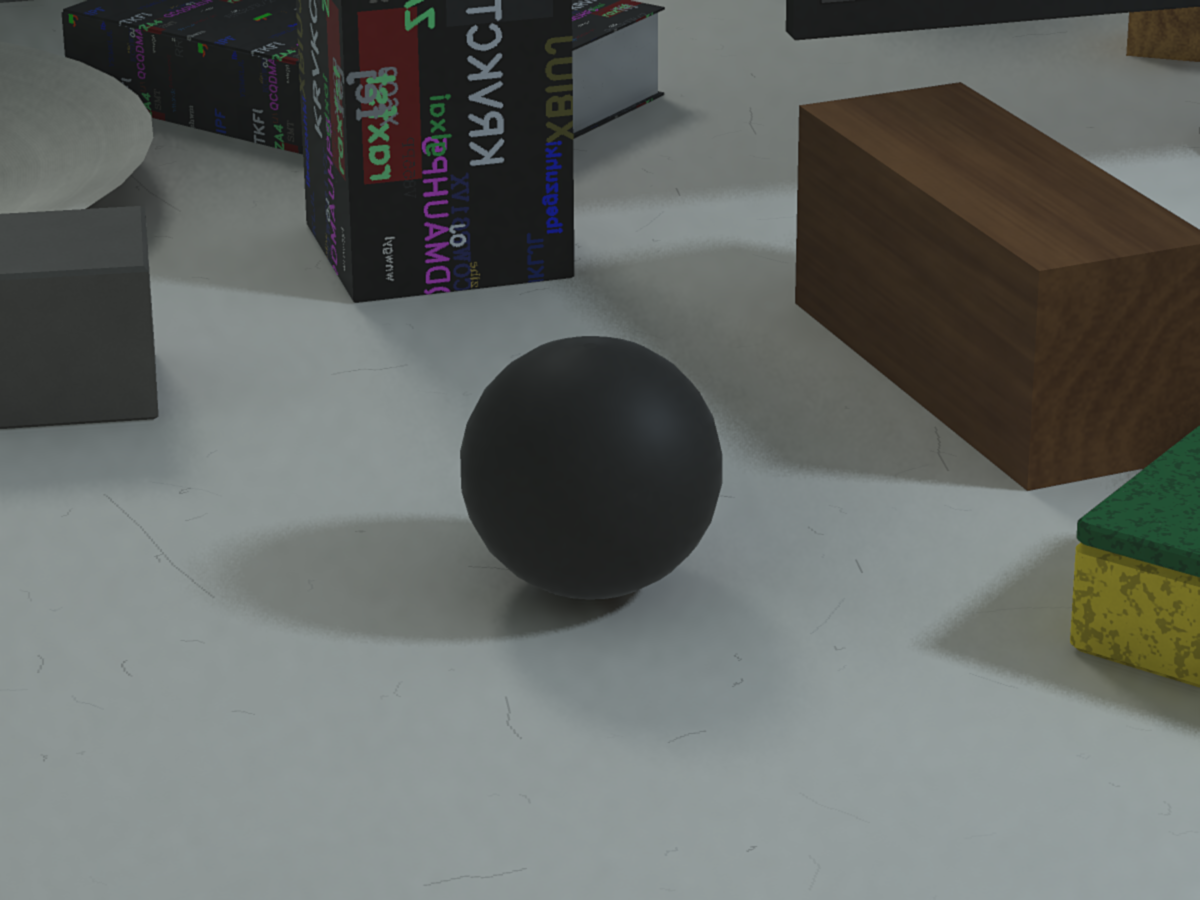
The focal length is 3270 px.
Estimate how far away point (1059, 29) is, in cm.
126.5
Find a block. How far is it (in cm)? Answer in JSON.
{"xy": [1000, 281], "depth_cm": 88.6}
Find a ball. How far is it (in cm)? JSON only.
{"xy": [591, 467], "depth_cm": 79.6}
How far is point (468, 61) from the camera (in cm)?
99.5
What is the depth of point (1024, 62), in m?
1.23
